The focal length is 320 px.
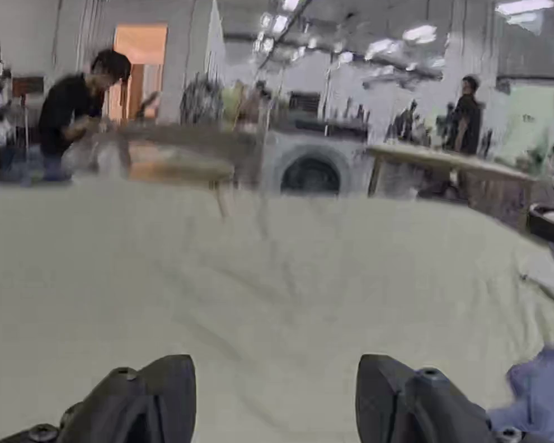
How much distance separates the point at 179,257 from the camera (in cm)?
61.5

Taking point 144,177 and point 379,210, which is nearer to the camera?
point 379,210

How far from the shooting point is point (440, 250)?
815mm

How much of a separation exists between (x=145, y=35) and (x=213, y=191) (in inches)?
245.34

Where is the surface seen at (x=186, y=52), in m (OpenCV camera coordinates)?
(-1.806, -3.381, 5.624)

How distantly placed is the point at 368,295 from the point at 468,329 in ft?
0.666

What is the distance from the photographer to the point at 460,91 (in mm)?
5832

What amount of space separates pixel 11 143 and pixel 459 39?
8.157 meters

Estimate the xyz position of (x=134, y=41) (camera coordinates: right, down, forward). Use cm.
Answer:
(-294.1, -371.5, 547.7)

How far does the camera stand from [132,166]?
176.8cm

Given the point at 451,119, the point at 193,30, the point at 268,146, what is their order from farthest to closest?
the point at 193,30 → the point at 451,119 → the point at 268,146

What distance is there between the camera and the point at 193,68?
577.5 centimetres

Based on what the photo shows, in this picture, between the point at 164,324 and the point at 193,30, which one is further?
the point at 193,30

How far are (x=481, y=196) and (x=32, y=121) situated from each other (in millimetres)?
7442

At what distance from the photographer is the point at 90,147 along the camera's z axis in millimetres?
1567

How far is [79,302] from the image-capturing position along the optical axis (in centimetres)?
42.4

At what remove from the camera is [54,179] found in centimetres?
89.1

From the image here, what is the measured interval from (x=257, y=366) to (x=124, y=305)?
0.224 metres

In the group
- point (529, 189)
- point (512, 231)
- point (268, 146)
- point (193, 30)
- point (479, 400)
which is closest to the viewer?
point (479, 400)

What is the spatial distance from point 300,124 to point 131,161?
1008 mm

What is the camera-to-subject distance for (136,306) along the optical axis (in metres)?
0.449

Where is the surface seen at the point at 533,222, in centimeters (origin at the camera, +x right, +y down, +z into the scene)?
(334.3, 2.2, 329.2)

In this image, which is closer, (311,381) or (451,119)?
(311,381)
